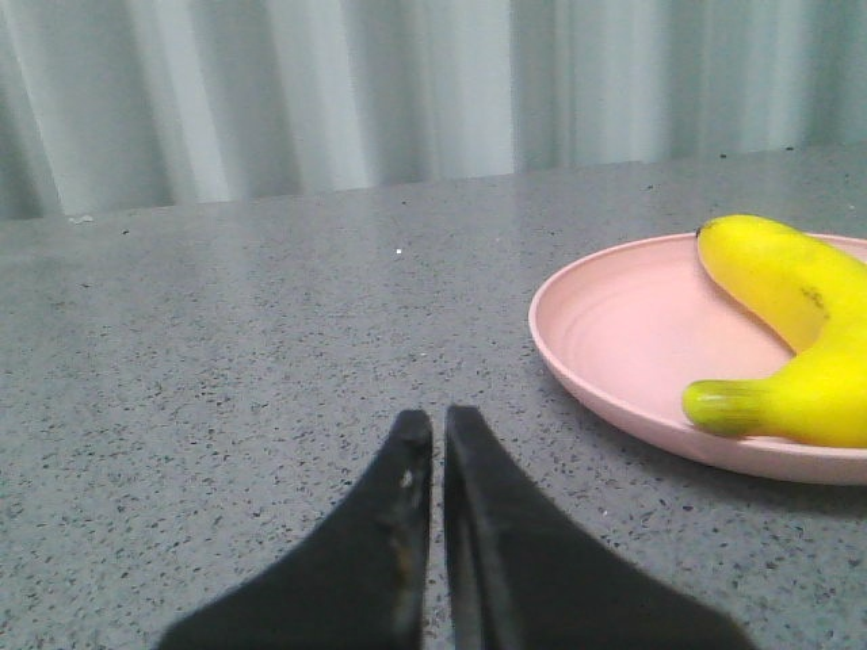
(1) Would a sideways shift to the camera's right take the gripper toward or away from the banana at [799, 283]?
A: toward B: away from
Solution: A: toward
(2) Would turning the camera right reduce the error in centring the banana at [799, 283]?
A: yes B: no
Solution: A: yes
